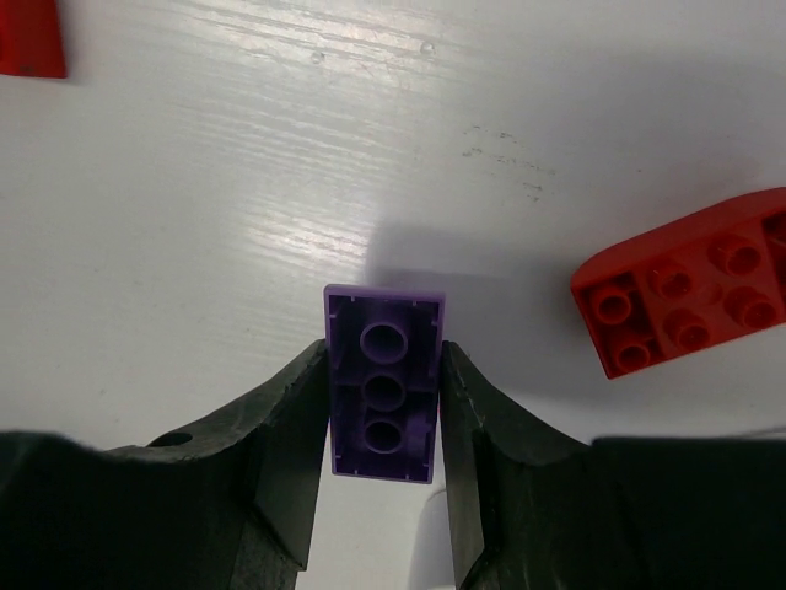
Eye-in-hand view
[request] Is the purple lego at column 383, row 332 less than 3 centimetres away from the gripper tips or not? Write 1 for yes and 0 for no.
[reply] 1
